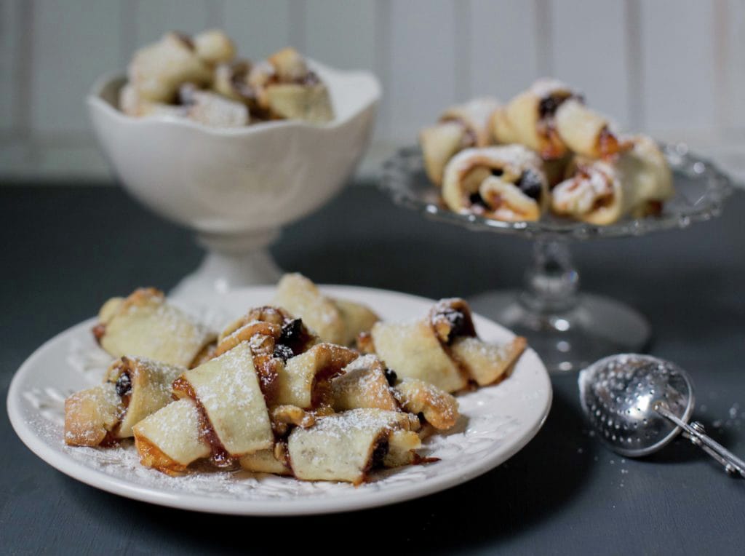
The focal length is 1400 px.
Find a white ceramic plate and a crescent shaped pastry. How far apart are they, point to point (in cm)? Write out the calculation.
White ceramic plate: at (276, 495), depth ≈ 58.0 cm
Crescent shaped pastry: at (442, 348), depth ≈ 66.9 cm
Offset across the image ≈ 9.3 cm
Depth offset = 66.9 − 58.0 = 8.9 cm
Total distance = √(offset across the image² + depth offset²) = √(9.3² + 8.9²) = 12.9 cm
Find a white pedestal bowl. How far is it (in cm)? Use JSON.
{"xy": [237, 175], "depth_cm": 77.8}
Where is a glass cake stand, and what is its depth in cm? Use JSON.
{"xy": [553, 266], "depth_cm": 81.2}
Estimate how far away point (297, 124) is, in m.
0.77
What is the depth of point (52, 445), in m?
0.60
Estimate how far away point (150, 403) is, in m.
0.62
